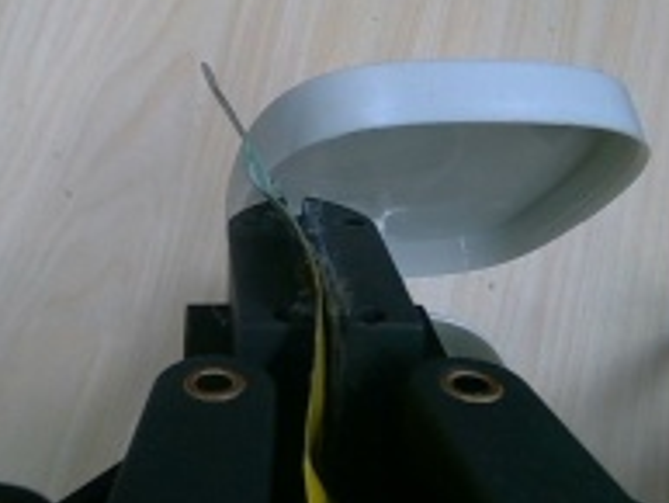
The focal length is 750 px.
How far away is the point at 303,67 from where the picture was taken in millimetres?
321

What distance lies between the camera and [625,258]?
1.097ft

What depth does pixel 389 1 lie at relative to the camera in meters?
0.34

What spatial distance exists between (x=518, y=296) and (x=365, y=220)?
20.5 cm

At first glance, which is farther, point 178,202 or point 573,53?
point 573,53

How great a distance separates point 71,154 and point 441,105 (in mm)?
204

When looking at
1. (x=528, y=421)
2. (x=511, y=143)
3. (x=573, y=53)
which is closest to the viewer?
(x=528, y=421)

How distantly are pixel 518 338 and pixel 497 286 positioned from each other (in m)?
0.02

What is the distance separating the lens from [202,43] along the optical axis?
1.022ft

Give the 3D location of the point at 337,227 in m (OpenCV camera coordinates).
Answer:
(0.000, -0.004, 0.116)

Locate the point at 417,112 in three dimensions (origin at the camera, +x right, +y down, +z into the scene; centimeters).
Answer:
(1.2, -2.1, 11.6)

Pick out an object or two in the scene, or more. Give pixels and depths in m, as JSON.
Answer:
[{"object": "bowl", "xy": [448, 154], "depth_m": 0.148}, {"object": "bag", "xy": [320, 372], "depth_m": 0.089}]

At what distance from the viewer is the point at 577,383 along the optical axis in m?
0.31

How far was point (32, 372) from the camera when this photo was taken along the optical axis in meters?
0.26

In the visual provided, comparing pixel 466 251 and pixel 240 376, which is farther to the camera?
pixel 466 251

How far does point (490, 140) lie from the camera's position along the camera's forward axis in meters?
0.14

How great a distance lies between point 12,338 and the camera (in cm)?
25.6
